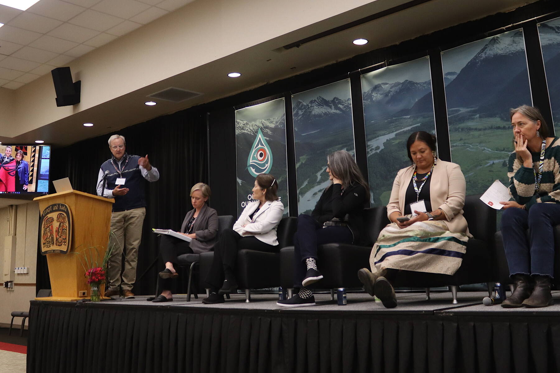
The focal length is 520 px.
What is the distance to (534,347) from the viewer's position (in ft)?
6.14

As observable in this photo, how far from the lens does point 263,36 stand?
497 centimetres

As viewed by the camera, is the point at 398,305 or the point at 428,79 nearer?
the point at 398,305

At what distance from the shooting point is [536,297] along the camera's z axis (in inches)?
84.5

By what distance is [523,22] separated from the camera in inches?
173

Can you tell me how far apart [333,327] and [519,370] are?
817mm

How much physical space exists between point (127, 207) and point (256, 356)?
2.93 m

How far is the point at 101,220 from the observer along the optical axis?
458 cm

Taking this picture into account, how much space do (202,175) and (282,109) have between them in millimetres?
1466

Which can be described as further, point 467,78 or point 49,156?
point 49,156

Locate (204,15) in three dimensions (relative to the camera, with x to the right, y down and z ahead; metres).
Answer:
(-0.80, -1.82, 5.50)

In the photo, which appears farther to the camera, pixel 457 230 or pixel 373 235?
pixel 373 235

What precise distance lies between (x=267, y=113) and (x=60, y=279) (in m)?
2.94

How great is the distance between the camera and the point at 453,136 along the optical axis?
4.71 metres

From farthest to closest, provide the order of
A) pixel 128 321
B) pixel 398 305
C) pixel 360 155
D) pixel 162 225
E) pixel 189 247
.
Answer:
pixel 162 225 → pixel 360 155 → pixel 189 247 → pixel 128 321 → pixel 398 305

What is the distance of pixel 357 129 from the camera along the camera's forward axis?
17.6 ft

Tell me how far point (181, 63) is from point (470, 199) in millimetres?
3692

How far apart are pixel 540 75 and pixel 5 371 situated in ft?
17.3

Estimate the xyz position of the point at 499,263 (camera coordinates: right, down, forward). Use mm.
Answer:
(1095, 382, 2581)

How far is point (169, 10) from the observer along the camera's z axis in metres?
5.74

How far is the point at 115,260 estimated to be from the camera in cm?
499

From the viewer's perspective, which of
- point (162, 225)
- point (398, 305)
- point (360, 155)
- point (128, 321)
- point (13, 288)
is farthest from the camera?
point (13, 288)

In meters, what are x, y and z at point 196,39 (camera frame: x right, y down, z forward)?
(-0.90, -1.59, 5.56)
